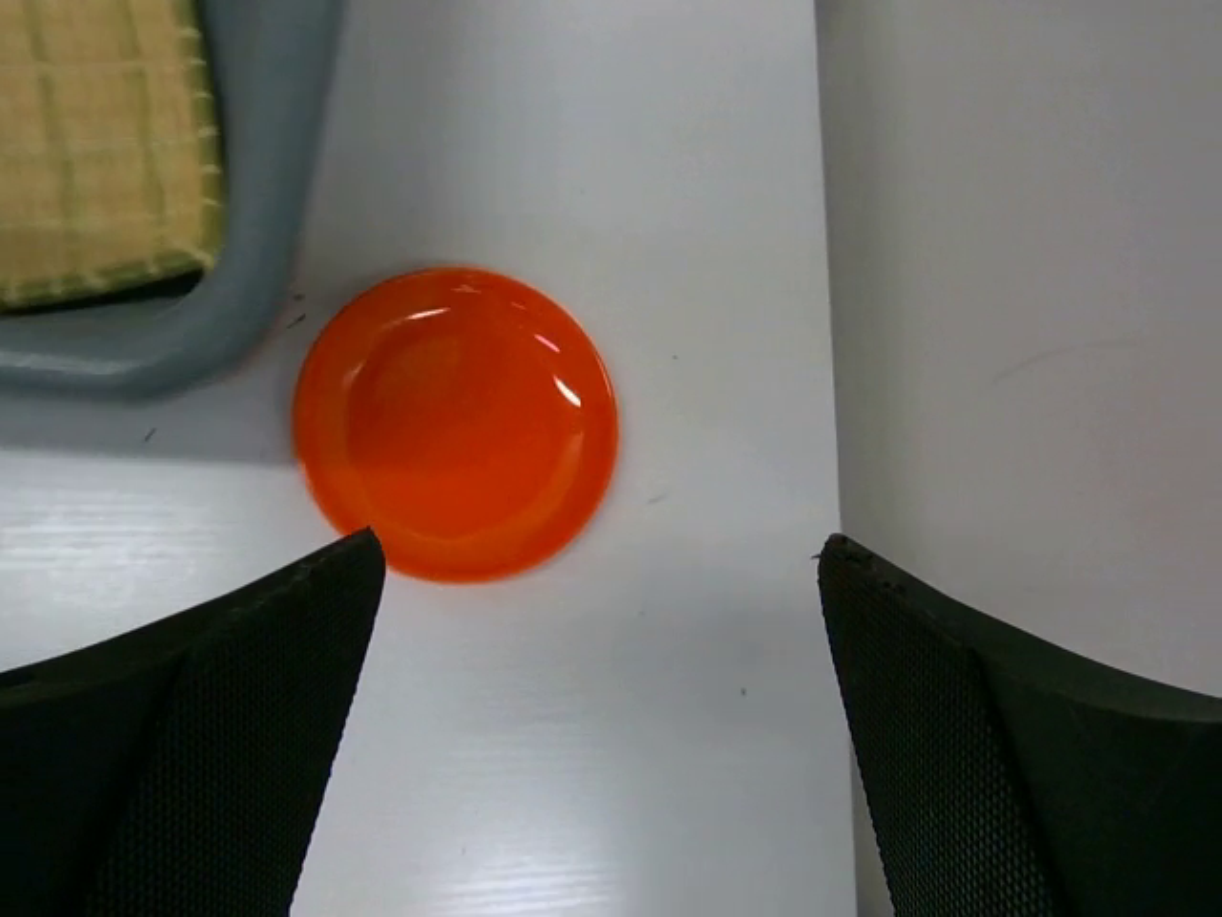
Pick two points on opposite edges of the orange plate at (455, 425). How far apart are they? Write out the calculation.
Real size ≈ 15.2 cm
Edges: (324, 333), (591, 514)
Size in the image = sqrt((591 - 324)^2 + (514 - 333)^2) = 323 px
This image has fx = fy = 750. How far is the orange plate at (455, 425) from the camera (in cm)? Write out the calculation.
Depth = focal length * real size / size in the image = 750 * 15.2 / 323 = 35.3 cm
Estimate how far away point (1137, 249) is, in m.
0.500
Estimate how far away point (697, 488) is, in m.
0.404
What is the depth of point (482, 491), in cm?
36.4
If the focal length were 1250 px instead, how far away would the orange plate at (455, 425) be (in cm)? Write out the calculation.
Depth = focal length * real size / size in the image = 1250 * 15.2 / 323 = 58.8 cm
